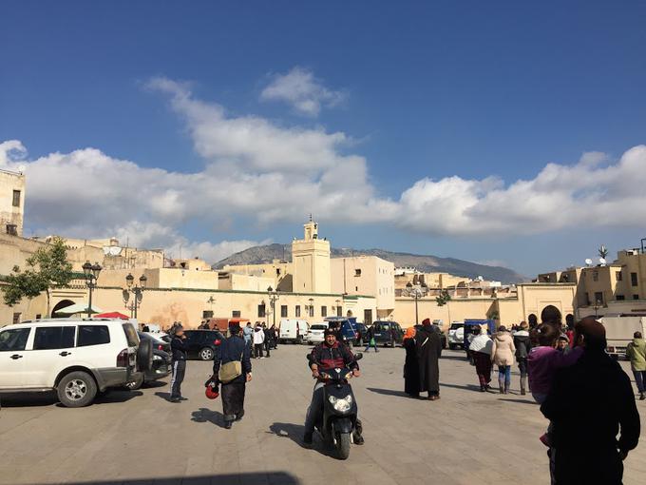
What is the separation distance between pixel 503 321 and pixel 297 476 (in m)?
59.8

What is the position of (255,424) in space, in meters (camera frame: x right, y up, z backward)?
(-1.24, -3.33, -9.59)

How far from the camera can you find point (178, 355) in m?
12.6

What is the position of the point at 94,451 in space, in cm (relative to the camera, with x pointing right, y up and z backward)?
(-334, -305, -766)

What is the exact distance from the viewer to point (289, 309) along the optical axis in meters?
52.2

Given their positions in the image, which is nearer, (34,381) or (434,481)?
(434,481)

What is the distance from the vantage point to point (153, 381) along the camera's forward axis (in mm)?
16750

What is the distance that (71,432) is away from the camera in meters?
9.00

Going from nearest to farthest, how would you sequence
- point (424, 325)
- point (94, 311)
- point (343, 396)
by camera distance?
point (343, 396)
point (424, 325)
point (94, 311)

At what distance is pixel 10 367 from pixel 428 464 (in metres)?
9.18

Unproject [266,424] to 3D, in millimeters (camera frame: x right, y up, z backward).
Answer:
(-1037, -3337, -9602)

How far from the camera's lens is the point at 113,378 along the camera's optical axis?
37.3 ft

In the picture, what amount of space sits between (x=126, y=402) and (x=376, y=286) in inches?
2357

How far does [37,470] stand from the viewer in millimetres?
6668

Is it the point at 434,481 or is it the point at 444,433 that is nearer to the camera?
the point at 434,481

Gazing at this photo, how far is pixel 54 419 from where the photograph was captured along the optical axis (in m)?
10.1

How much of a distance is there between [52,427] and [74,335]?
2650 millimetres

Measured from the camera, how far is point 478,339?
14.1 metres

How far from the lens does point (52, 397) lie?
13242 mm

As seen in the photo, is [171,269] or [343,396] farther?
[171,269]

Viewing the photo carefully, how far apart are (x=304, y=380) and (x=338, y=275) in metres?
59.6

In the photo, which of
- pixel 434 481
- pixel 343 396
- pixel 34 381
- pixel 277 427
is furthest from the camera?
pixel 34 381

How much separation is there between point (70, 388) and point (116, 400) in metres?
1.53
